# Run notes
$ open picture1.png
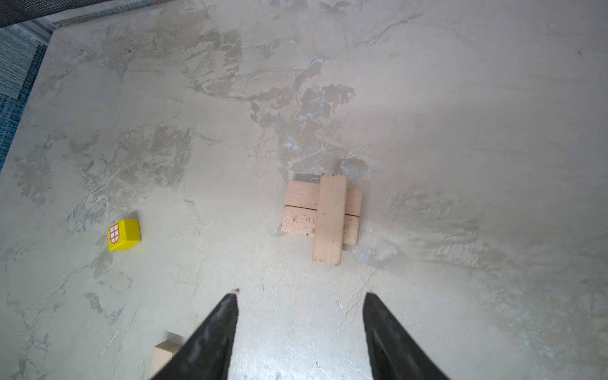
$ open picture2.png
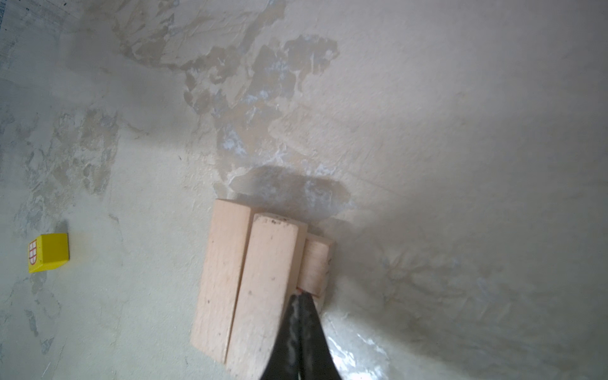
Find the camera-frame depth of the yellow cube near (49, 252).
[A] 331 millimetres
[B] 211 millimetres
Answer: B
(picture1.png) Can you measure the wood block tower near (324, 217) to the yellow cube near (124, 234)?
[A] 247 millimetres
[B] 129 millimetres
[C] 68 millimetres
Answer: A
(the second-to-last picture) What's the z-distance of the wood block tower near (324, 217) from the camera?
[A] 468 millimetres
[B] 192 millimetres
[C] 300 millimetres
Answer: B
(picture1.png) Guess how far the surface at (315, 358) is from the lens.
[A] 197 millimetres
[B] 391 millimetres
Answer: A
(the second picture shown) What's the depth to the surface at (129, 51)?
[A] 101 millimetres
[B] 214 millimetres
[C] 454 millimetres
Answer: B
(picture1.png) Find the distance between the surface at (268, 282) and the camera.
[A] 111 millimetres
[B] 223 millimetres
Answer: B
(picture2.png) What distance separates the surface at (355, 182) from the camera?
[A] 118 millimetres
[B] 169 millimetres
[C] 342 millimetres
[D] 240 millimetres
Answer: A
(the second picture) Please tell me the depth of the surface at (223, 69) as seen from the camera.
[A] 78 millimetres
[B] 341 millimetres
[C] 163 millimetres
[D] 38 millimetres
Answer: C
